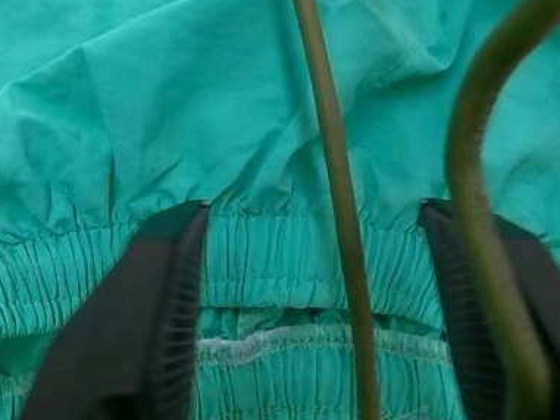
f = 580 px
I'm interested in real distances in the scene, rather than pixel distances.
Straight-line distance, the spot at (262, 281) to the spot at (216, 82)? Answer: Roughly 44 mm.
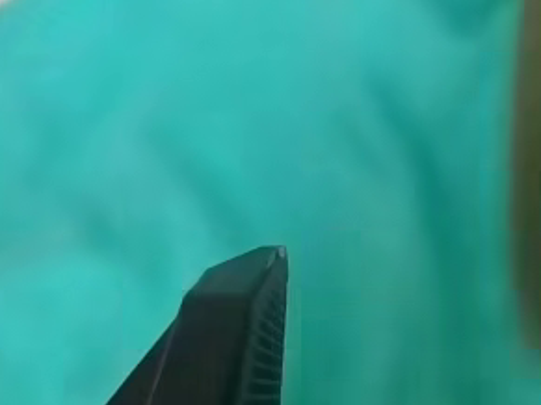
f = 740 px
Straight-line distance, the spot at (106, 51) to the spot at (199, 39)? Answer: Roughly 40 mm.
